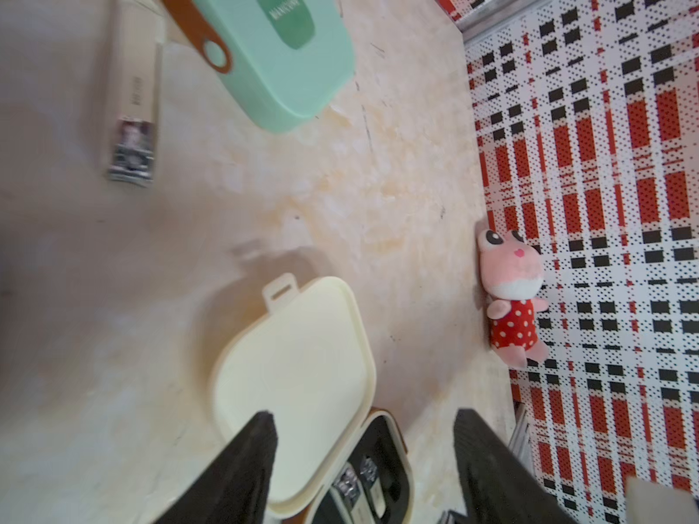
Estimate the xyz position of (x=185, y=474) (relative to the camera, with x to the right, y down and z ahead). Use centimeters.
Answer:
(-7.7, 9.3, 14.3)

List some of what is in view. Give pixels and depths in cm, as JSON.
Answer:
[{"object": "clipper", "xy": [133, 90], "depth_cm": 13.6}, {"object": "shut mint green case", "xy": [275, 58], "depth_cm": 17.0}]

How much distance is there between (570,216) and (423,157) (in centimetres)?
35.5

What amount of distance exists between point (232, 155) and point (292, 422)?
157 millimetres

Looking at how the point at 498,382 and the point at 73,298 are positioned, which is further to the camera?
the point at 498,382

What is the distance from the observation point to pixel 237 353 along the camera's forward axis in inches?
6.50

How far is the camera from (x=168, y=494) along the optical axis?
0.137m

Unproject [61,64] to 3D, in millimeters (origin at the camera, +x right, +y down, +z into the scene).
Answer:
(-116, -75, 123)

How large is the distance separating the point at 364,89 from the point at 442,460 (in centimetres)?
37.7

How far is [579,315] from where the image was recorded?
53.3cm

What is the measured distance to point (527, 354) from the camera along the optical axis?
45.9 cm

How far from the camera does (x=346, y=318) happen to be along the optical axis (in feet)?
0.762

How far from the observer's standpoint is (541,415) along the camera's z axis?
23.64 inches

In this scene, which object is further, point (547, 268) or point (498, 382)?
point (547, 268)

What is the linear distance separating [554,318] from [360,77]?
55.2cm

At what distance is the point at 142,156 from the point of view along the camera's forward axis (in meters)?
0.130

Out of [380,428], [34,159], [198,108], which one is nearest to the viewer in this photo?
[34,159]

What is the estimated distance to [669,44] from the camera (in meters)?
0.411
